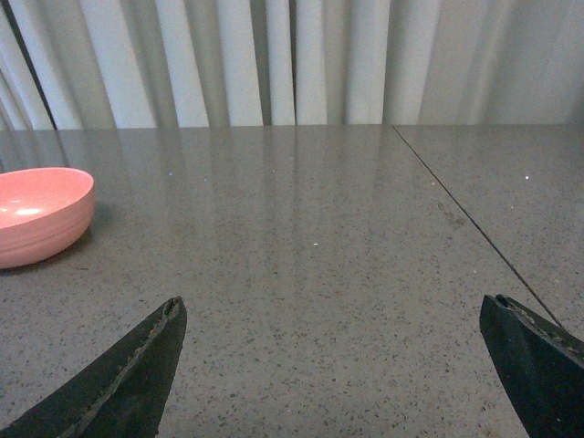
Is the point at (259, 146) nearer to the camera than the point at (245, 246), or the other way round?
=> The point at (245, 246).
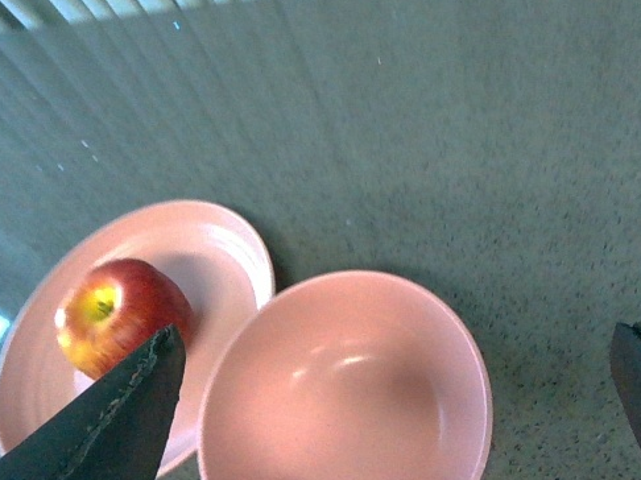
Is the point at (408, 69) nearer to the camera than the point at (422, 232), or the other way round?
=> The point at (422, 232).
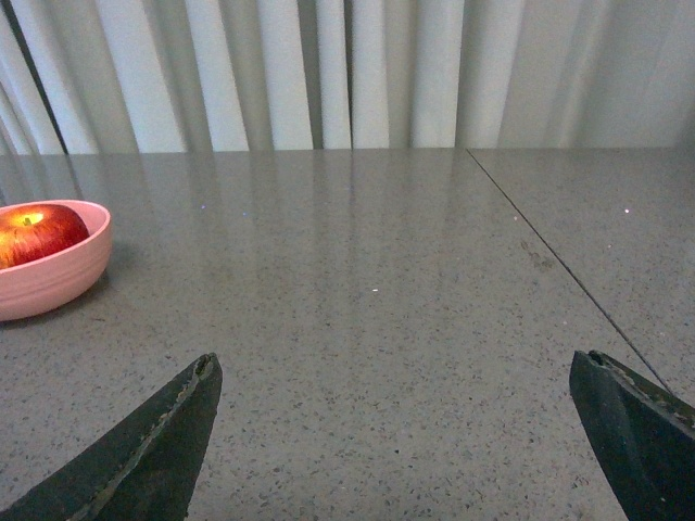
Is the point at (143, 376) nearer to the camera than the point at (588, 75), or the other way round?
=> The point at (143, 376).
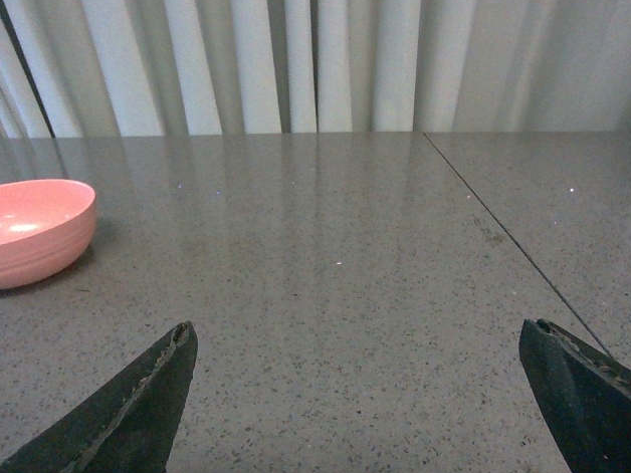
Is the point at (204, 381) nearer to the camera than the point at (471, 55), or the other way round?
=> The point at (204, 381).
